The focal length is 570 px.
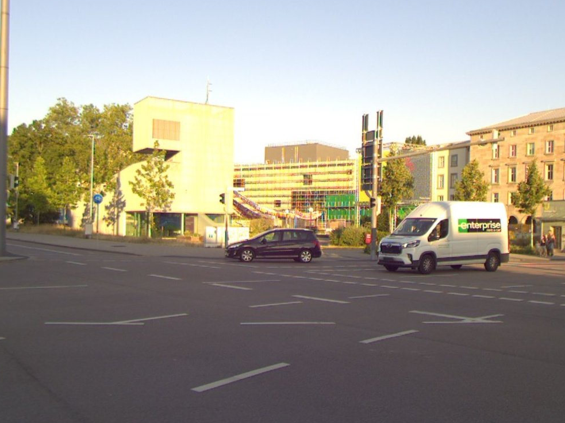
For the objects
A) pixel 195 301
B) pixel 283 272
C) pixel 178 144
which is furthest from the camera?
pixel 178 144

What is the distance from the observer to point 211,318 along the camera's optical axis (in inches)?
349

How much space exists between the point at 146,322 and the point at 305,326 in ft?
7.82

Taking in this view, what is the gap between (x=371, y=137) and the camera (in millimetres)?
31196

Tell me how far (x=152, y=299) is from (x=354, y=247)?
28827 millimetres

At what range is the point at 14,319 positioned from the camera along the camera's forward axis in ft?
27.3

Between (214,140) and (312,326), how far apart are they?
52289 millimetres

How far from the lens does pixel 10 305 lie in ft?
31.6

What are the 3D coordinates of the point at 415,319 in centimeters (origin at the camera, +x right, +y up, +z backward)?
(224, -176, -955)

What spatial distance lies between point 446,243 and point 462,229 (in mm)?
1088

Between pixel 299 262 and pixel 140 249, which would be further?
pixel 140 249

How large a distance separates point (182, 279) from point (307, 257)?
1155 centimetres

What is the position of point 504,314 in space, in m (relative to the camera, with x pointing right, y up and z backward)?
(4.07, -1.81, -10.42)

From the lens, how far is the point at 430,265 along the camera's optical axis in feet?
68.9

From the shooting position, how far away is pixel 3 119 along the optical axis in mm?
22907

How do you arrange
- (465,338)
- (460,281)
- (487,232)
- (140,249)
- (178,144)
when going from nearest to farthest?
(465,338) → (460,281) → (487,232) → (140,249) → (178,144)

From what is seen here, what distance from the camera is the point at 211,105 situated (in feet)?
194

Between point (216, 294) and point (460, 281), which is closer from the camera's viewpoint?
point (216, 294)

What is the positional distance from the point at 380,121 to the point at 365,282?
1652 cm

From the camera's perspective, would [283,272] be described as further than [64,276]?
Yes

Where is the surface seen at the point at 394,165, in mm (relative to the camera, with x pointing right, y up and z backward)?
(6774, 2671, -34647)

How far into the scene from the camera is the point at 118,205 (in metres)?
62.7

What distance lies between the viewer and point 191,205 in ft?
190
